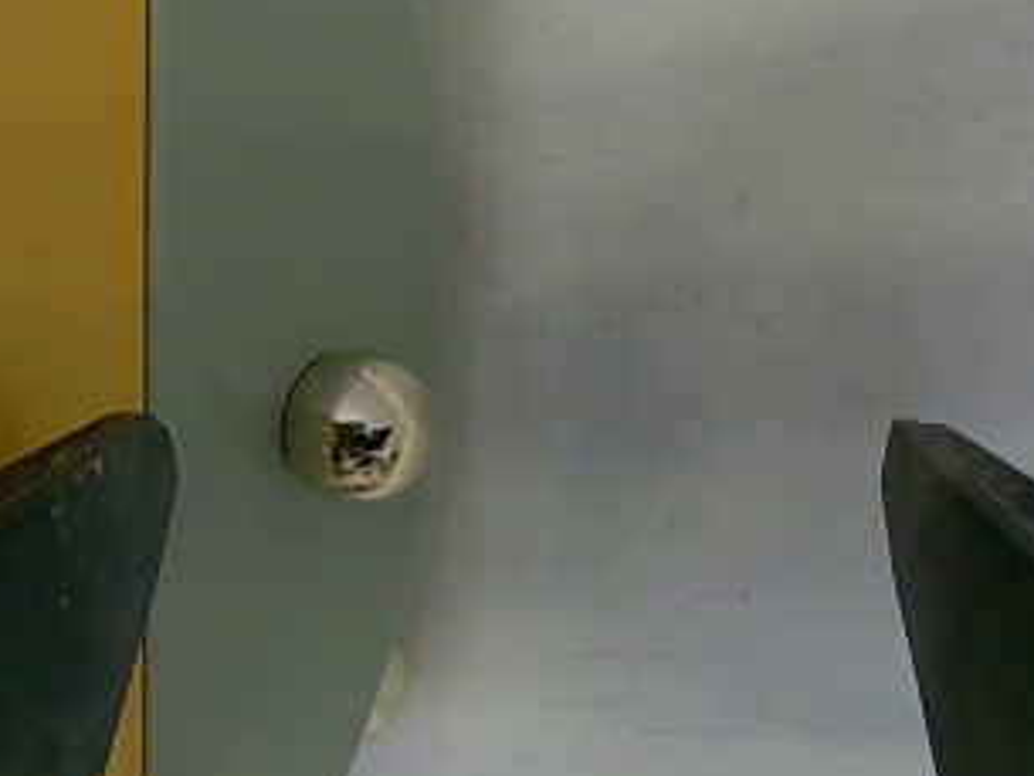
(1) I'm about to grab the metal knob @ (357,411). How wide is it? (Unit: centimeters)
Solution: 2.2 cm
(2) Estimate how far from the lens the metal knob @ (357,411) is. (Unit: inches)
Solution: 7.4 in
